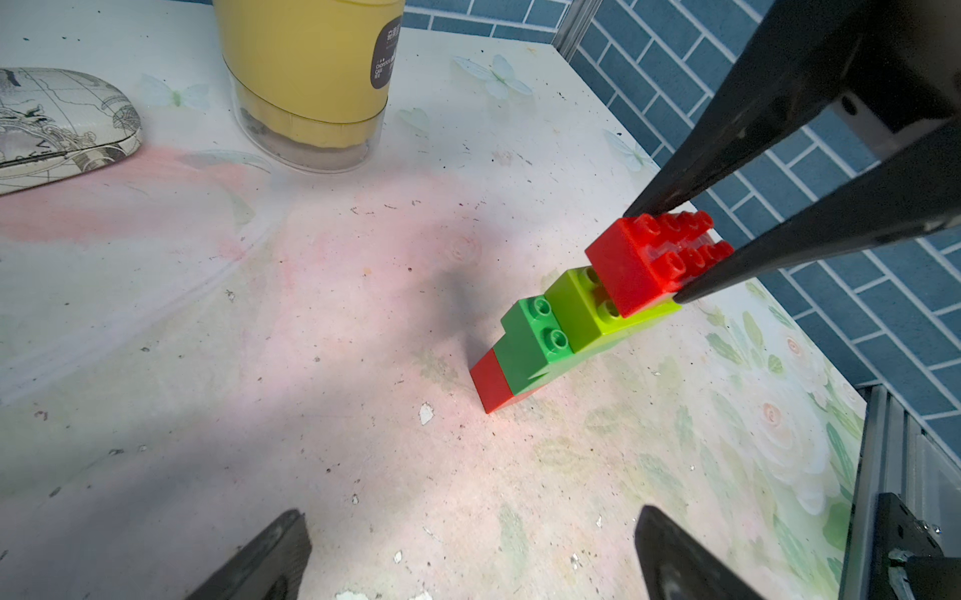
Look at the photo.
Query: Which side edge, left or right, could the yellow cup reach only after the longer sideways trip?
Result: right
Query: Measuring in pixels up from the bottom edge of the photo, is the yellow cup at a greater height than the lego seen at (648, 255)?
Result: yes
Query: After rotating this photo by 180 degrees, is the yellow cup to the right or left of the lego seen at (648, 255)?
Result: right
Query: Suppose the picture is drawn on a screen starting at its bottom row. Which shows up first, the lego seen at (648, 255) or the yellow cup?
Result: the lego
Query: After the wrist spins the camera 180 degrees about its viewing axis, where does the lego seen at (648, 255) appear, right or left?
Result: left
